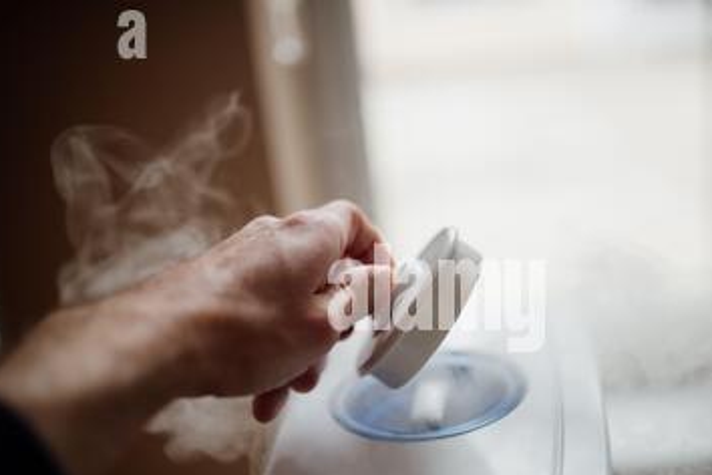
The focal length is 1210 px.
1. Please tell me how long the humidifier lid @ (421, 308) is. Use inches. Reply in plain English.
The length of the humidifier lid @ (421, 308) is about 3.3 inches.
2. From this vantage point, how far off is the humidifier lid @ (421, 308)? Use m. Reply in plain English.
The range from the camera to the humidifier lid @ (421, 308) is 0.625 metres.
